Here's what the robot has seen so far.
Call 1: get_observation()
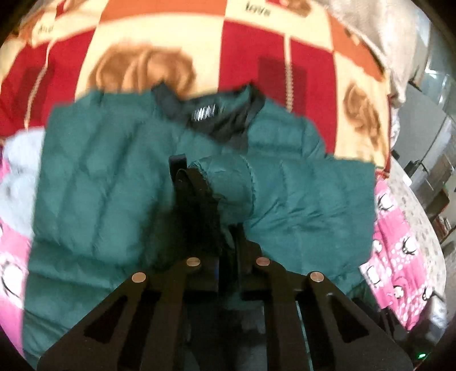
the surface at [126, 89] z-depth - 22.2 cm
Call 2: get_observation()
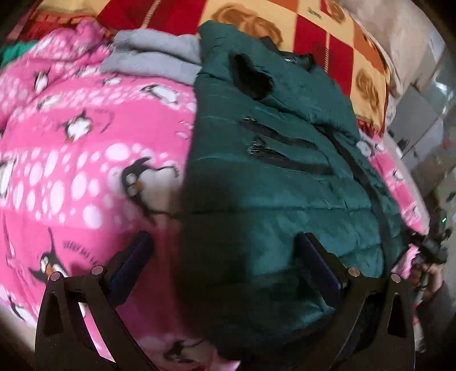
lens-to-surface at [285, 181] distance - 12.5 cm
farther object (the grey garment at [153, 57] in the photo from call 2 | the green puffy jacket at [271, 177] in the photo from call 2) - the grey garment
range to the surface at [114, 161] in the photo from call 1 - 14.6 cm
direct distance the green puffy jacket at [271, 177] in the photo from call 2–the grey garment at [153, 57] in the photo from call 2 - 30.7 cm
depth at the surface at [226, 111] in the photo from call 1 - 23.9 cm
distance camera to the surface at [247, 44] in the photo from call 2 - 29.1 cm
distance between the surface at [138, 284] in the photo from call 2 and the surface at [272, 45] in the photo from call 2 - 51.7 cm
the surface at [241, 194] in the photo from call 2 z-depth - 10.8 cm
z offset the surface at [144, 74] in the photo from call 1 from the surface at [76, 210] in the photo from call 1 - 10.3 cm
